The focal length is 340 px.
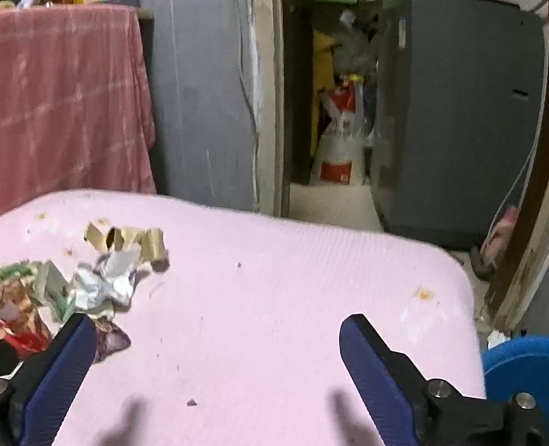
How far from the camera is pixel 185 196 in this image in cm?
77.4

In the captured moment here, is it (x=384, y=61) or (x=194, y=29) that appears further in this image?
(x=384, y=61)

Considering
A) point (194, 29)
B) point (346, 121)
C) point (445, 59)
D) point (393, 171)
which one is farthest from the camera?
point (346, 121)

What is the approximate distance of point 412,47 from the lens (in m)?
0.82

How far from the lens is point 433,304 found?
8.02 inches

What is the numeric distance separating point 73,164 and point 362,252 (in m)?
0.42

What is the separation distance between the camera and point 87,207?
30.0 cm

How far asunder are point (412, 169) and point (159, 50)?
2.620 ft

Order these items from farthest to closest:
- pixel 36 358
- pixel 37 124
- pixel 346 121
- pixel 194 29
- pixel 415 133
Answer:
1. pixel 346 121
2. pixel 415 133
3. pixel 194 29
4. pixel 37 124
5. pixel 36 358

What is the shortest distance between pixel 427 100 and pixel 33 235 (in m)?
1.00

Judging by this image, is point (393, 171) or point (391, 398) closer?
point (391, 398)

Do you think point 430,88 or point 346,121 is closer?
point 430,88

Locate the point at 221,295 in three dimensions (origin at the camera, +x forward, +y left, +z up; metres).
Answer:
(0.216, 0.034, -0.047)

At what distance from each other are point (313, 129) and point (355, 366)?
1527 mm

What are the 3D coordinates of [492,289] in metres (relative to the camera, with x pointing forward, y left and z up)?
(0.871, -0.674, -0.195)

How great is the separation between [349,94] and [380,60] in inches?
9.66

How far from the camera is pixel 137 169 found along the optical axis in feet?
1.96

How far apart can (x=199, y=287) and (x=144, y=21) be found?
0.62 m

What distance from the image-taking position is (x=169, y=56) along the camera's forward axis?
0.62 meters

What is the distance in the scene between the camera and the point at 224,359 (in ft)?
0.55

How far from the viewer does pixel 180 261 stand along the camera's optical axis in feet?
0.82

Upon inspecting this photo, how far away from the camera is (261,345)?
0.18 meters

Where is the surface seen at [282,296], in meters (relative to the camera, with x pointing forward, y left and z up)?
(0.216, -0.006, -0.047)
